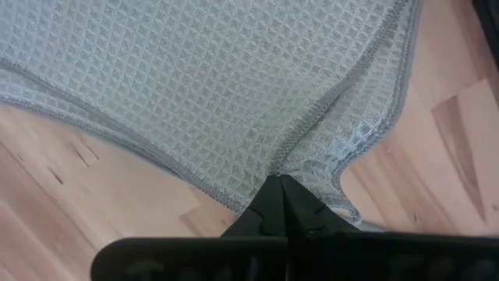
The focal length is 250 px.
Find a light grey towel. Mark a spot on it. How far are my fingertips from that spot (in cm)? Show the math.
Where the fingertips would meet: at (275, 185), depth ≈ 10.9 cm
Light grey towel: at (245, 90), depth ≈ 17.0 cm
Forward = object depth - fingertip depth = 17.0 - 10.9 = 6.1 cm
Right of the fingertips ≈ -1.4 cm
Down from the fingertips ≈ -5.4 cm
Distance = √(forward² + right² + down²) = √(6.1² + (-1.4)² + (-5.4)²) = 8.3 cm
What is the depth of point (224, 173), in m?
0.181
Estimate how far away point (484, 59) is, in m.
0.167
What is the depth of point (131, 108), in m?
0.174
